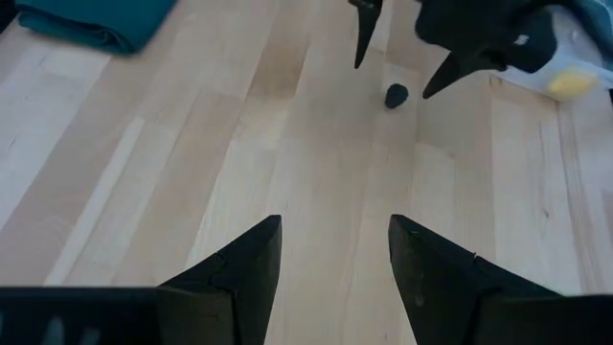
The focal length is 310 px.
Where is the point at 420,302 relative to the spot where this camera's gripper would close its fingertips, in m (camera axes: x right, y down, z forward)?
(0.019, 0.014, -0.028)

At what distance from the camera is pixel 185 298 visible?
0.042m

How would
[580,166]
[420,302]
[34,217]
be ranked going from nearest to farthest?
[420,302], [34,217], [580,166]

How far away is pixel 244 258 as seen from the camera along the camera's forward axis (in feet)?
0.236

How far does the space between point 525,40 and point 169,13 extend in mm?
350

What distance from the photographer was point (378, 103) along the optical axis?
350mm

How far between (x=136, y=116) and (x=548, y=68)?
45.7 cm

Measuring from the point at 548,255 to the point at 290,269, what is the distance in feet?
0.873

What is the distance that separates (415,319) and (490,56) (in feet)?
0.826

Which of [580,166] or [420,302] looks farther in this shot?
[580,166]

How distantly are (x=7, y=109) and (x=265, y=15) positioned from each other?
0.271 meters

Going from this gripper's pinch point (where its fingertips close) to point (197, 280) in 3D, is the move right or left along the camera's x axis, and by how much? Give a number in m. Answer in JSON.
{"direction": "left", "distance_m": 0.032}

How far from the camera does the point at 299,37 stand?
1.202ft

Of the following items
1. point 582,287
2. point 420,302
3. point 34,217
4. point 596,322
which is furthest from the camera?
point 582,287

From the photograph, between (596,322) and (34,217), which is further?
(34,217)

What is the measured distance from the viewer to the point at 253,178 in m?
0.290

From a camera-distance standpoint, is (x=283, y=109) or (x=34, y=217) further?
(x=283, y=109)

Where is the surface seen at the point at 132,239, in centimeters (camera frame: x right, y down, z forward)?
(-14.4, 5.2, 25.1)

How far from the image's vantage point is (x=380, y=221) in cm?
29.6

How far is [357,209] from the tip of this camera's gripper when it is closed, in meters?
0.191

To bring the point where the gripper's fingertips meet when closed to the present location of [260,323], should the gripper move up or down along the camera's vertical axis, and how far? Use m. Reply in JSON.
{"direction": "down", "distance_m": 0.019}

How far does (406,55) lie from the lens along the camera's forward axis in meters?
0.386

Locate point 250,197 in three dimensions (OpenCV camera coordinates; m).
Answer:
(-0.053, 0.020, 0.283)

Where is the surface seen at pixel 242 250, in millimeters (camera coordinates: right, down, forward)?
(-16, 18, 76)

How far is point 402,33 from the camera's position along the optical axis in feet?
1.312

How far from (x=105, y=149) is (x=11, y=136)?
75mm

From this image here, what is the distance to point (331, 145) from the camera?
0.319 m
